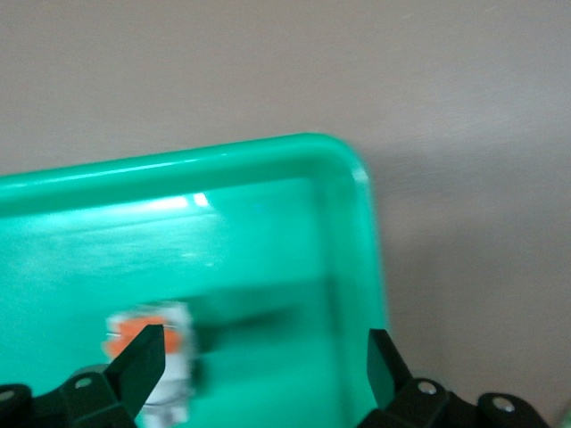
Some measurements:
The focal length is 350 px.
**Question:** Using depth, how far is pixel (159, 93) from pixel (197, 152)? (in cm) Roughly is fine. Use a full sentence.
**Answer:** A straight line from pixel (159, 93) to pixel (197, 152) would be 5 cm long.

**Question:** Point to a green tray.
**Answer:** (179, 170)

